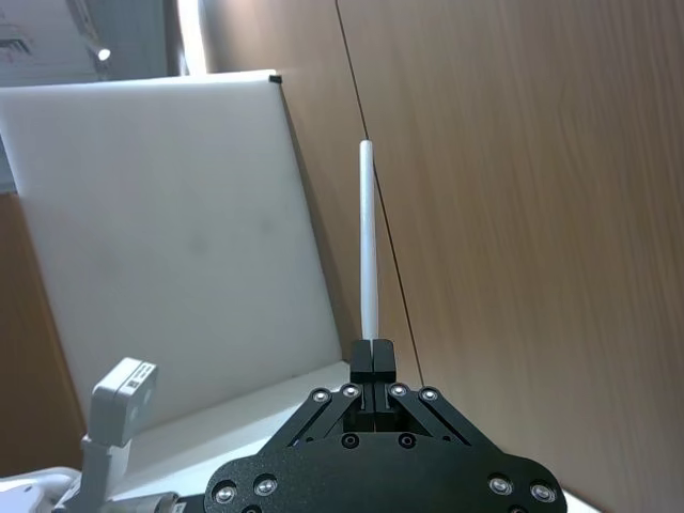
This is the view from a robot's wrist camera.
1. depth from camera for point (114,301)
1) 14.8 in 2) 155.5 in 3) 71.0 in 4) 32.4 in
4
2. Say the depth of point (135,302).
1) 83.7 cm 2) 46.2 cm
1
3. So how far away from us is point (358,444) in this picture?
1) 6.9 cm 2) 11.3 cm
2
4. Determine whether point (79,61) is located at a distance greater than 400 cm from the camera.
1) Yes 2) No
2
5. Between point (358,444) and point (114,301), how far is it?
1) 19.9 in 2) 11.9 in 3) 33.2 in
3
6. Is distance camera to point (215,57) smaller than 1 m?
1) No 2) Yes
1
